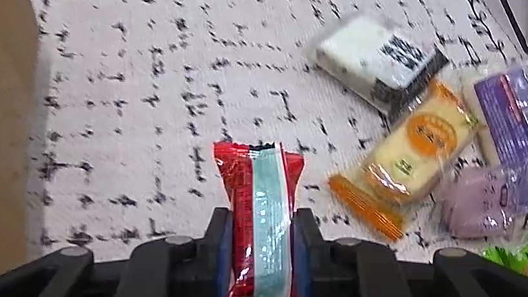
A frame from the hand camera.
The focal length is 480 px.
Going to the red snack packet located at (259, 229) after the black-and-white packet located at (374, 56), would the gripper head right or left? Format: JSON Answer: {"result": "left"}
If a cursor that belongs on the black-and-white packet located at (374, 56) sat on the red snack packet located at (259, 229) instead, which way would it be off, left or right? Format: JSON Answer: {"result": "left"}
